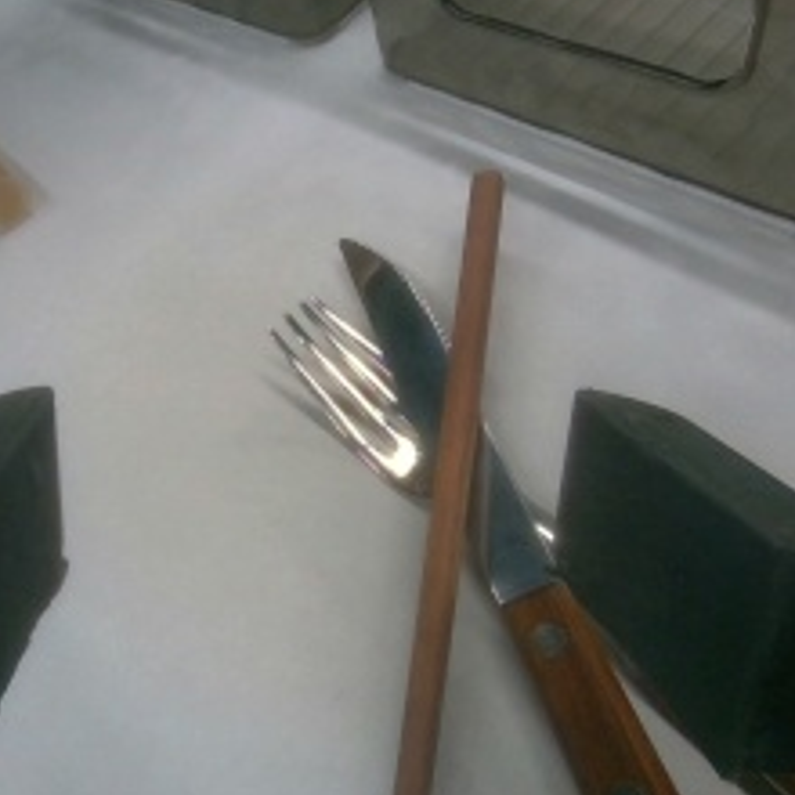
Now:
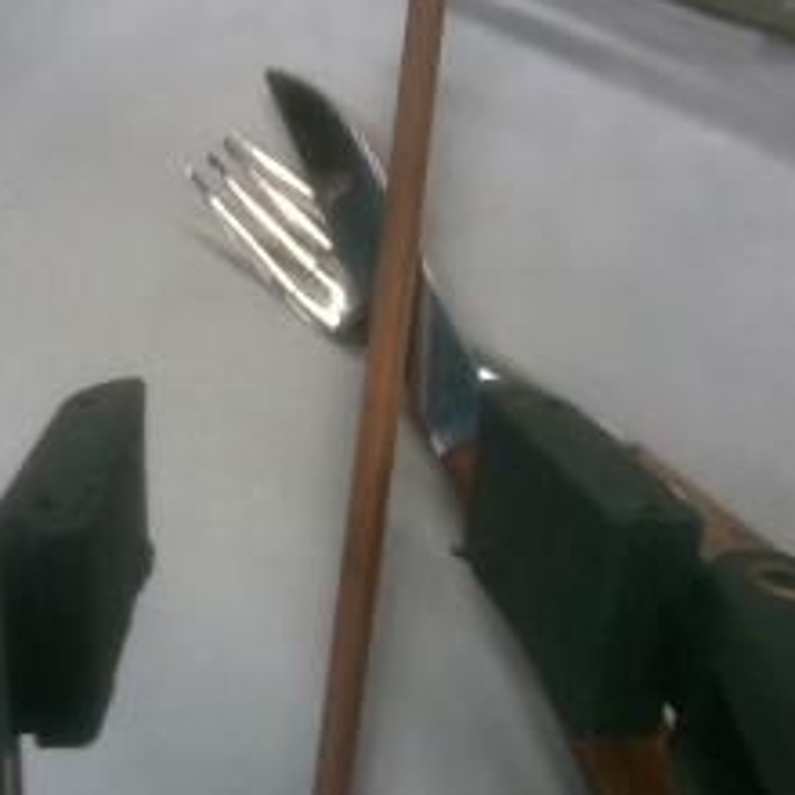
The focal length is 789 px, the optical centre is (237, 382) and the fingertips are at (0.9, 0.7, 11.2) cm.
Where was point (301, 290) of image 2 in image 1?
[371, 443]
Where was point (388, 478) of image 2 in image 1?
[453, 605]
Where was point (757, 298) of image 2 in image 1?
out of view
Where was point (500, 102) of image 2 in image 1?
[556, 275]
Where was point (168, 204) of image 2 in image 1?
[247, 356]
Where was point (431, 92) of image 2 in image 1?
[492, 263]
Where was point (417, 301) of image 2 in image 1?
[478, 457]
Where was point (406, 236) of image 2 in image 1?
[469, 394]
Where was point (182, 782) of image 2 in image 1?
out of view
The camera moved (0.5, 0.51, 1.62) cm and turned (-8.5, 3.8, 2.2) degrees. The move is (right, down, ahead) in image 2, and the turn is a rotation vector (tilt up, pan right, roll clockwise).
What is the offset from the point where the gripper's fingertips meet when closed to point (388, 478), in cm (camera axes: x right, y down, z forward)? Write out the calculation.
Same point in image 1: (453, 605)
Lens distortion: small
Without the rotation = (453, 605) rotated by (8.5, -3.8, -2.2) degrees = (398, 473)
Parallax in x = 398 - 388 = 10 px
Pixels from centre = 398 - 237 = 161 px
Depth = (focal length · move right - pixels from centre · move ahead) / parallax = (789 · 0.5 - 161 · 1.62) / 10 = (394.5 - 260.82) / 10 = 133.68 / 10 = 13.4 cm
Right of the camera = (x - centre x) · depth / focal length = (388 - 237) · 13.4 / 789 = 2.6 cm
Down from the camera = (y - centre y) · depth / focal length = (478 - 382) · 13.4 / 789 = 1.6 cm
Offset = (right, down, depth) - fingertips = (2.6, 1.6, 13.4) - (0.9, 0.7, 11.2) = (1.7, 0.9, 2.2) cm
Between the fingers? no
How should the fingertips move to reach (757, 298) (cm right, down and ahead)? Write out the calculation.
Same point in image 1: out of view, so can't triangulate
Estimated depth ≈ 14.6 cm
Right of the camera = (x - centre x) · depth / focal length = (757 - 237) · 14.6 / 789 = 9.6 cm
Down from the camera = (y - centre y) · depth / focal length = (298 - 382) · 14.6 / 789 = -1.6 cm
Offset = (right, down, depth) - fingertips = (9.6, -1.6, 14.6) - (0.9, 0.7, 11.2) = (8.7, -2.3, 3.4) cm
Between the fingers? no
